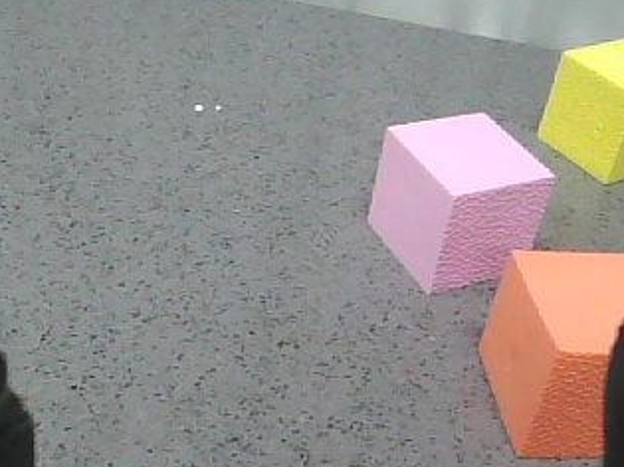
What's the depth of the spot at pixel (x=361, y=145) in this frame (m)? I'd say 0.566m.
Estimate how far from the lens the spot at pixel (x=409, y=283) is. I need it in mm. That's 468mm.
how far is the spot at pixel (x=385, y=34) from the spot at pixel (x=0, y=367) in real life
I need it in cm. It's about 62.1cm.
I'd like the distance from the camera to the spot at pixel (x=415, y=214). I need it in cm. Maybe 46.0cm.
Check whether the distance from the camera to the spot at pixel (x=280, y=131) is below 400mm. no
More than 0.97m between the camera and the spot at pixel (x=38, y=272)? no
